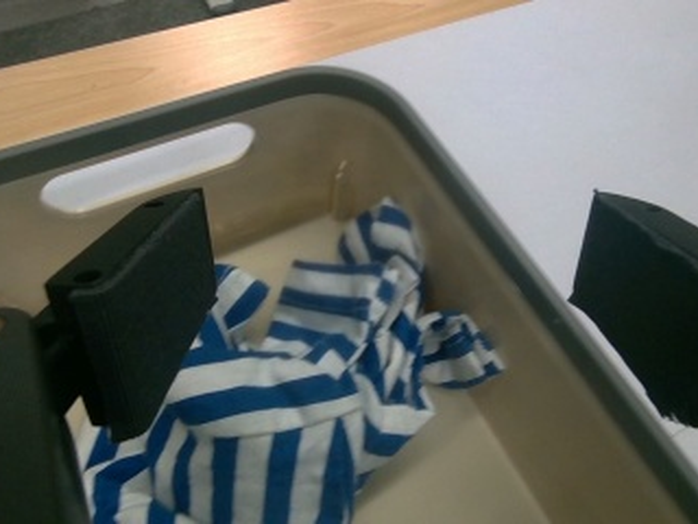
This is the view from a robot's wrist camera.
1. Camera-wise, point (x=408, y=70) or point (x=614, y=474), which is closer? Answer in a sentence.
The closer one is point (x=614, y=474).
2. Which of these is closer to the viewer: point (x=286, y=457) or point (x=448, y=225)? Answer in a sentence.
Point (x=286, y=457) is closer to the camera.
3. Roughly how far is point (x=408, y=70) from point (x=289, y=49) in the actual scene? Tell me briefly.
Roughly 9.8 cm in a straight line.
